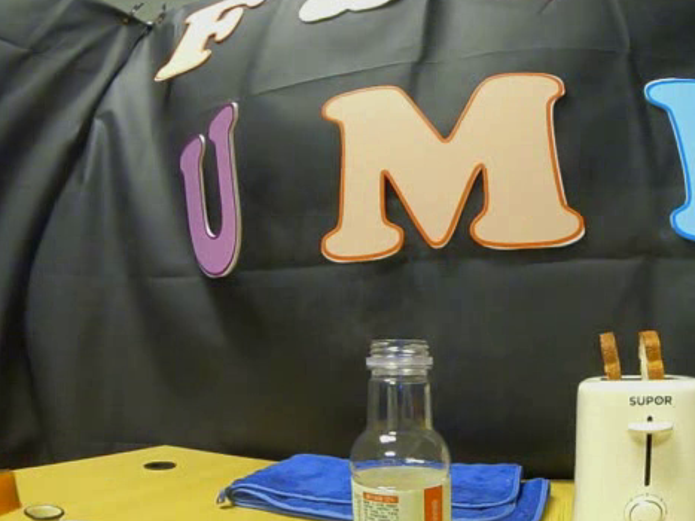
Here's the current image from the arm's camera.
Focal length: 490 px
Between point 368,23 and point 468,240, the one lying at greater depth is point 368,23.
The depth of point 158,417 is 33.4 inches.
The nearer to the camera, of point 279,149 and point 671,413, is point 671,413.
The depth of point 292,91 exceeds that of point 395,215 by 6.0 inches.
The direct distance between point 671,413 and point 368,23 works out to 34.6 inches.
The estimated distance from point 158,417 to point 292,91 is 29.1 inches.
